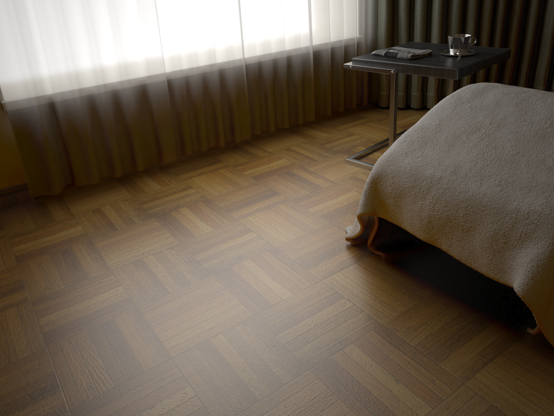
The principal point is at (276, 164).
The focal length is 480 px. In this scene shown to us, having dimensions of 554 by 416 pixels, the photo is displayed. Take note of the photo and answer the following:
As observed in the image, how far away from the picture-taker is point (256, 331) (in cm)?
133

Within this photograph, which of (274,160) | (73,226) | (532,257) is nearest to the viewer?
(532,257)

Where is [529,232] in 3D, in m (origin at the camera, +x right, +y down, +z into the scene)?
(0.59, 0.16, 1.12)

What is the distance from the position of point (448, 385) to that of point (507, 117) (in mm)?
769

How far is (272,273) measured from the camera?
158 centimetres

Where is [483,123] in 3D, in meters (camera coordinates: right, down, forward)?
(0.62, -0.12, 1.43)

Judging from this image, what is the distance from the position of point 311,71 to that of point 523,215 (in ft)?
6.09

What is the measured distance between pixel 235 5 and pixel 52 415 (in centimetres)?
195

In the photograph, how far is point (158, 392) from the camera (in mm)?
1159

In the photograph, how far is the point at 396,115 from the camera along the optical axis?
2.12m

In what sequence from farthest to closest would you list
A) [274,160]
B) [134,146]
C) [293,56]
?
[293,56], [274,160], [134,146]

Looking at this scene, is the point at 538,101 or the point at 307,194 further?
the point at 307,194

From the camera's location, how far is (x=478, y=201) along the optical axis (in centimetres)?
123

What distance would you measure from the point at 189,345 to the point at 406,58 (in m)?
1.46

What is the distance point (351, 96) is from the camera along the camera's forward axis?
3100 mm

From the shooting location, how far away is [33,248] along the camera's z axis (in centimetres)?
183

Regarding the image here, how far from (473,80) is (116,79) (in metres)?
2.18

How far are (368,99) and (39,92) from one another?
198 cm

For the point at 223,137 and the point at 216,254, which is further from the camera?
the point at 223,137

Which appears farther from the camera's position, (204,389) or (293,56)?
(293,56)

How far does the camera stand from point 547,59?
115 inches

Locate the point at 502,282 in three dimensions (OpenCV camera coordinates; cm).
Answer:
(55, 28, 116)

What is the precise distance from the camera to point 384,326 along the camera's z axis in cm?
132
